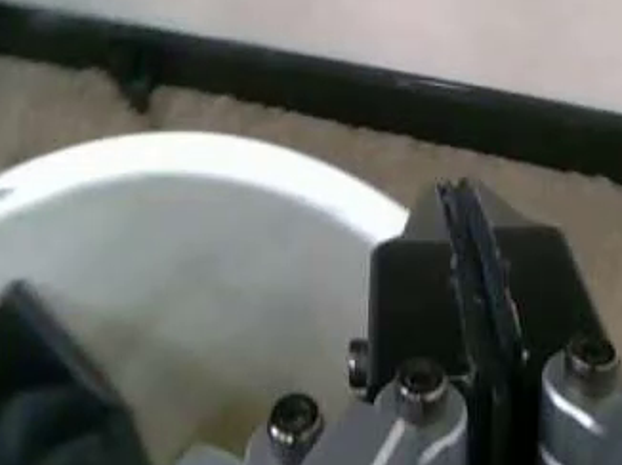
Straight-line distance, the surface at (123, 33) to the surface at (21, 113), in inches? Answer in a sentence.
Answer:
A string stretched from the surface at (123, 33) to the surface at (21, 113) would measure 4.3in.
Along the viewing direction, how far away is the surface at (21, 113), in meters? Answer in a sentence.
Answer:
Along the camera's viewing axis, the surface at (21, 113) is 0.541m out.
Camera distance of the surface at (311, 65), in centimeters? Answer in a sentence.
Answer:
From where the picture was taken, the surface at (311, 65) is about 45.1cm away.
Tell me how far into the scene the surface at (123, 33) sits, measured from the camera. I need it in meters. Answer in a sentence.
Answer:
The range from the camera to the surface at (123, 33) is 0.500m.
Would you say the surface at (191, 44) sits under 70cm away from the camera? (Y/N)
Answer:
Y.
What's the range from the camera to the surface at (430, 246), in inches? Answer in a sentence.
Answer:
In camera coordinates, the surface at (430, 246) has a depth of 4.7in.
